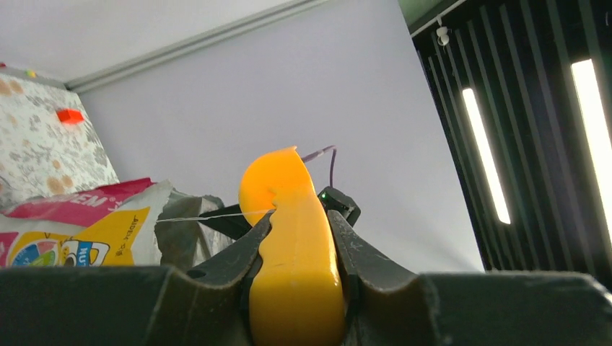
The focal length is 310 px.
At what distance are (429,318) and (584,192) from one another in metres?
2.482

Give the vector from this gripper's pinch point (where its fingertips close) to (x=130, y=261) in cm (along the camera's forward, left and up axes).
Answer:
(16.7, 17.9, -6.9)

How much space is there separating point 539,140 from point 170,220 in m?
2.312

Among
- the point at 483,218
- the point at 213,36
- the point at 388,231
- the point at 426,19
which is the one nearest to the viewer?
the point at 213,36

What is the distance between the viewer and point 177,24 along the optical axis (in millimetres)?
728

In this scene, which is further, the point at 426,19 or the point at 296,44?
the point at 426,19

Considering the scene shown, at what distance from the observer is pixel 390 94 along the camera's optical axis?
37.25 inches

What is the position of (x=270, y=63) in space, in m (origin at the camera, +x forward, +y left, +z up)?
(0.893, 0.108, 0.327)

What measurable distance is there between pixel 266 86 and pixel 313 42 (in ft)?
0.613

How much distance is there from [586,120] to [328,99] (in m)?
1.577

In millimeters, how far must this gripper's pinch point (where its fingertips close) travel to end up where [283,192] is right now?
23

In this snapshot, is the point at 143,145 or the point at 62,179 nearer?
the point at 62,179

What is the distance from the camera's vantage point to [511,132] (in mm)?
2278

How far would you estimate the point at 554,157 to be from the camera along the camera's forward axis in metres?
1.984

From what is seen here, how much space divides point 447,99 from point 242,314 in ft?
10.477

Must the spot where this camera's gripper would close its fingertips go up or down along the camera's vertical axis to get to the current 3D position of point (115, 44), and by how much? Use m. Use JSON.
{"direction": "up", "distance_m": 0.325}

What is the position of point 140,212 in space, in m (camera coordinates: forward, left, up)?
(0.367, 0.199, -0.043)

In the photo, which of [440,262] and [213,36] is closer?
[213,36]

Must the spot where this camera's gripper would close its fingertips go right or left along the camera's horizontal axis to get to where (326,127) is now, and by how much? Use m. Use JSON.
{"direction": "right", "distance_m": 0.059}

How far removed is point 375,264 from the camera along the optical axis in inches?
3.20

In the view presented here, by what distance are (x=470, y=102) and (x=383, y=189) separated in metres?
1.943

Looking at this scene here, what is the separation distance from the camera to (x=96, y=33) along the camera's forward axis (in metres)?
0.634

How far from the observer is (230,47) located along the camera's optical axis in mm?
874

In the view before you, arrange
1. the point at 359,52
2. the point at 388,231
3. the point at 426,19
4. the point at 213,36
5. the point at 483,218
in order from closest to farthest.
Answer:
the point at 213,36
the point at 359,52
the point at 388,231
the point at 426,19
the point at 483,218

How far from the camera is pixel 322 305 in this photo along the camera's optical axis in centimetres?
7.1

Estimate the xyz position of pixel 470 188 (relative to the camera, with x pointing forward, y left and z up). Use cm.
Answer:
(309.3, -163.7, -12.3)

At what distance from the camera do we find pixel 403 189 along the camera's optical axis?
991 mm
